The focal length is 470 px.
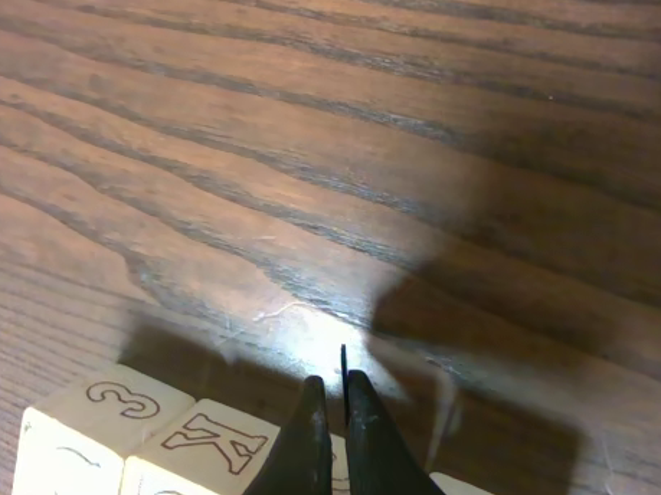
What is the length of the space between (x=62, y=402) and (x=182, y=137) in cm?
7.3

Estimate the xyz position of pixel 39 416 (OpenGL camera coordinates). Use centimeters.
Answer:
(-6.9, -4.0, -10.9)

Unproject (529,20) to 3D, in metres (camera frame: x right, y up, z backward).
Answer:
(0.041, 0.047, -0.096)

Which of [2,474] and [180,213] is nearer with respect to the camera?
[180,213]

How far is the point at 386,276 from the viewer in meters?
0.111

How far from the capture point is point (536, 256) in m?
0.100

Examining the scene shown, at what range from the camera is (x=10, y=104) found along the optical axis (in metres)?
0.140

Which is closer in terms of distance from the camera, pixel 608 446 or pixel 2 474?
pixel 608 446

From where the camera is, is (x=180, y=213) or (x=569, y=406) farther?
(x=180, y=213)

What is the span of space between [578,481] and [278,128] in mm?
105

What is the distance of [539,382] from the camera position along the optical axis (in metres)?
0.103

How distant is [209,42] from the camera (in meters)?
0.117

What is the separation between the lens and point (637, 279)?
0.312ft

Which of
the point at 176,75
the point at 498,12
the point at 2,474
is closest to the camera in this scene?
the point at 498,12

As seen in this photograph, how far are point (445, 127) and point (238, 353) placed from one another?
7.7 centimetres

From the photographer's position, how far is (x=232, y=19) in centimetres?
11.5

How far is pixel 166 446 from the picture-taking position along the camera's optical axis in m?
0.107

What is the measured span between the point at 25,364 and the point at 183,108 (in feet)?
0.331

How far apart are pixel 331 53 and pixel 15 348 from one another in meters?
0.137

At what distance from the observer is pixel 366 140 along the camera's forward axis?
0.108 m

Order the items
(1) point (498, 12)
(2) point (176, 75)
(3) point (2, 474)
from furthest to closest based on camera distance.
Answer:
(3) point (2, 474) → (2) point (176, 75) → (1) point (498, 12)

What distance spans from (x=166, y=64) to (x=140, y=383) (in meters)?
0.088

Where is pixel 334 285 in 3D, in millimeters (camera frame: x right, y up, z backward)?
(1, -9, -115)
